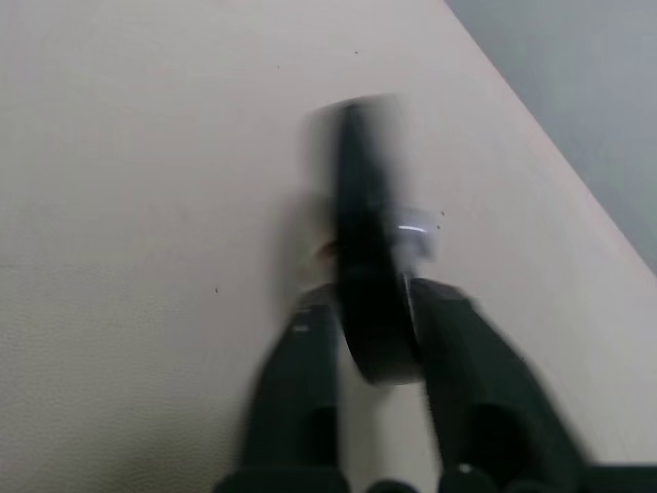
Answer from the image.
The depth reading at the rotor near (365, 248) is 9.6 cm.
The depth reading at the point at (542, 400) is 6.7 cm.
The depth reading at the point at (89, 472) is 8.1 cm.
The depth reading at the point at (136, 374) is 9.2 cm.
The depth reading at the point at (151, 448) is 8.8 cm.
